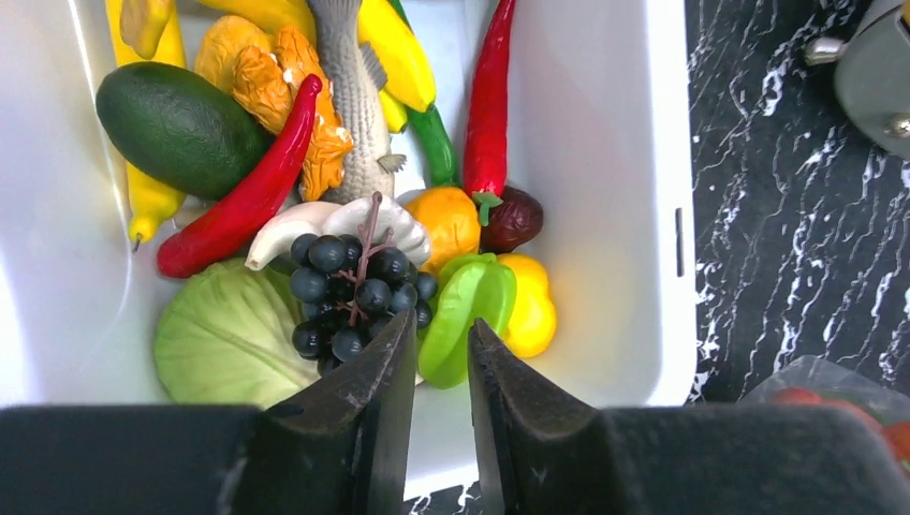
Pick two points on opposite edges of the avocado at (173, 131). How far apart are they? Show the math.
Real size ≈ 5.6 cm
Opposite edges: (146, 173), (207, 81)
Apparent size = sqrt((207 - 146)^2 + (173 - 81)^2) = 110 px
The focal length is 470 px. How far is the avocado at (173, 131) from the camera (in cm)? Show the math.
Depth = focal length * real size / apparent size = 470 * 5.6 / 110 = 23.9 cm
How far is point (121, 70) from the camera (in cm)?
21.8
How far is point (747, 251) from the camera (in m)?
0.449
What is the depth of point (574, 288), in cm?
31.7
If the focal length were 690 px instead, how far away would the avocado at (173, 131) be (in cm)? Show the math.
Depth = focal length * real size / apparent size = 690 * 5.6 / 110 = 35.1 cm
